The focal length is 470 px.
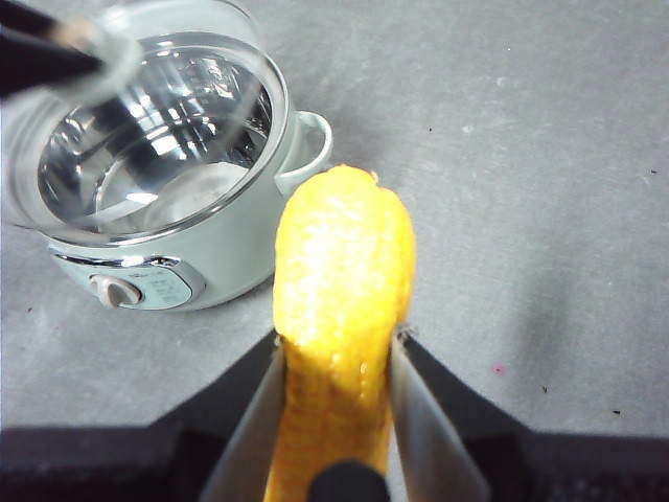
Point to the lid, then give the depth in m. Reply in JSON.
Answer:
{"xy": [62, 126], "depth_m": 0.415}

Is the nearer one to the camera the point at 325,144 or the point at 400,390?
the point at 400,390

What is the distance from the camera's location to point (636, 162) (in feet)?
1.515

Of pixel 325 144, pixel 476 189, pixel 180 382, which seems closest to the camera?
pixel 325 144

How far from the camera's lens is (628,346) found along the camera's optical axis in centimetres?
37.7

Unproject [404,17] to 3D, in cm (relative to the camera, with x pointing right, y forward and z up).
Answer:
(8.1, 62.6, 30.7)

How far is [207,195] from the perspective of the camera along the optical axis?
472 mm

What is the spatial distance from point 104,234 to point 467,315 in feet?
0.969

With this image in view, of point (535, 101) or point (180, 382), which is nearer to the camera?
point (180, 382)

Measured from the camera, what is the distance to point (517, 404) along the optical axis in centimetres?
36.7

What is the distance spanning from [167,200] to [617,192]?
43.7 centimetres

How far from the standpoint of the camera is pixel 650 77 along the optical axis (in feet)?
1.686

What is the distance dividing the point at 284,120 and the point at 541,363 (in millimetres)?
281

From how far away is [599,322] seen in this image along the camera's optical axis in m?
0.390

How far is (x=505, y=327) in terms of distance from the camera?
15.67 inches

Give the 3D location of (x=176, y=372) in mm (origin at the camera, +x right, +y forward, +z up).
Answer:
(-148, 420, -110)

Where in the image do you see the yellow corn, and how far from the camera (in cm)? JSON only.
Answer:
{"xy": [341, 281], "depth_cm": 11.8}

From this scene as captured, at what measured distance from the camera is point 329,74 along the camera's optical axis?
59.0 cm

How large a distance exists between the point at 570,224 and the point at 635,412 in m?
0.169
